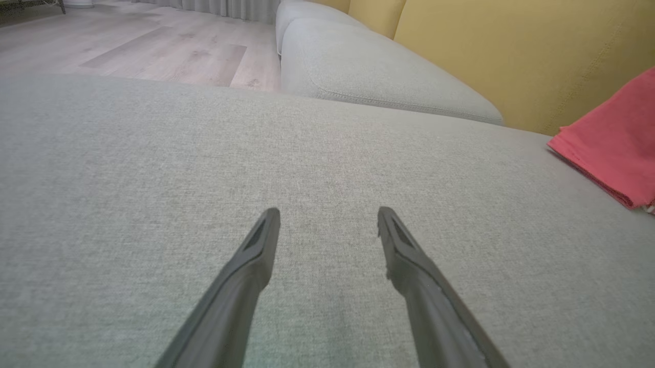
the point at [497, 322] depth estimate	5.4 inches
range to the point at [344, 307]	5.0 inches
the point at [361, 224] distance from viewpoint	6.6 inches
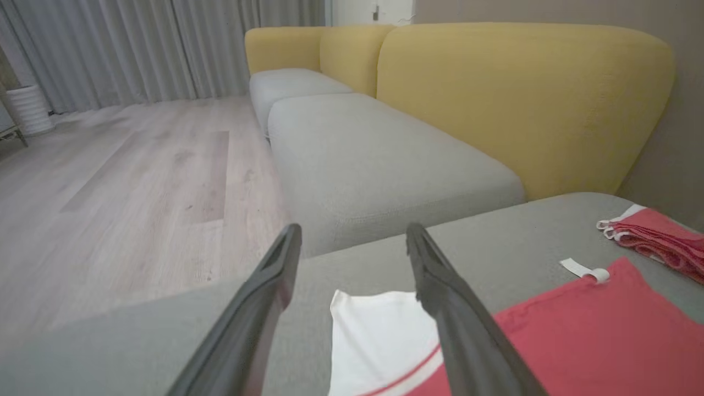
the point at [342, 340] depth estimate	11.0 inches
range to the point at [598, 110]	22.2 inches
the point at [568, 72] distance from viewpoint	23.1 inches
